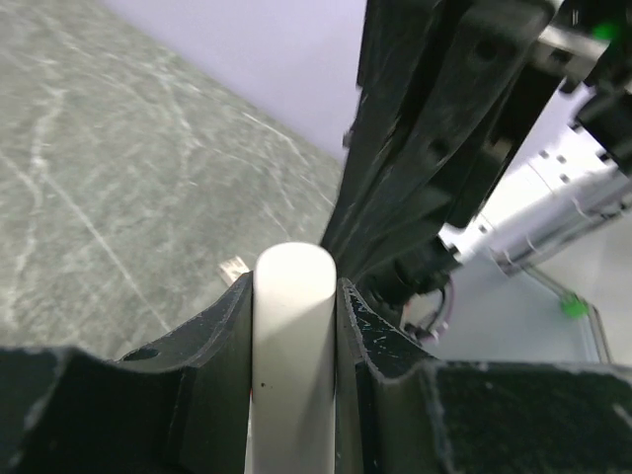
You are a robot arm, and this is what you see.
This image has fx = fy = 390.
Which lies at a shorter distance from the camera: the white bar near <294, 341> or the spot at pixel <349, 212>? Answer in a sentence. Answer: The white bar near <294, 341> is nearer.
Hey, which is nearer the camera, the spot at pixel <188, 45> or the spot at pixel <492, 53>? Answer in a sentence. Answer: The spot at pixel <492, 53> is nearer.
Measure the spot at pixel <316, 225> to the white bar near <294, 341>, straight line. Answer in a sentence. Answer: It's about 50.5 cm.
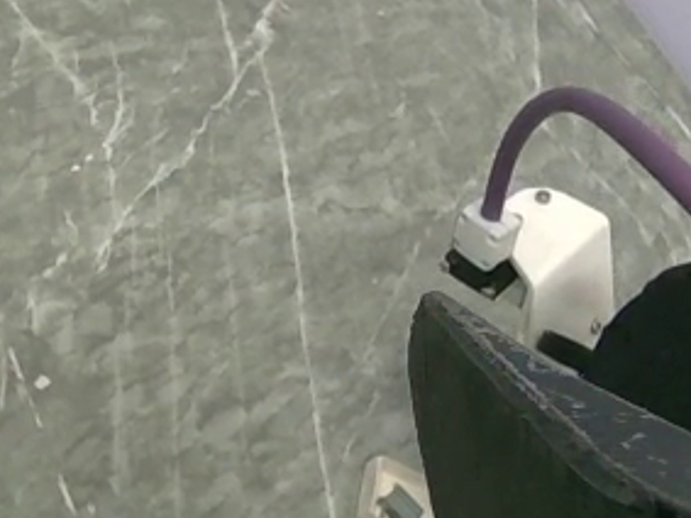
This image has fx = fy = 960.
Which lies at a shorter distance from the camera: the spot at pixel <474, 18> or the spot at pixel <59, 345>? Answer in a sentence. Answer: The spot at pixel <59, 345> is nearer.
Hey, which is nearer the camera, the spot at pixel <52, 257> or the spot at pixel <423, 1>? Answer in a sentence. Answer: The spot at pixel <52, 257> is nearer.
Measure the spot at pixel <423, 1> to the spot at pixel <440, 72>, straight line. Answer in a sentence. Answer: It's about 6.6 cm.
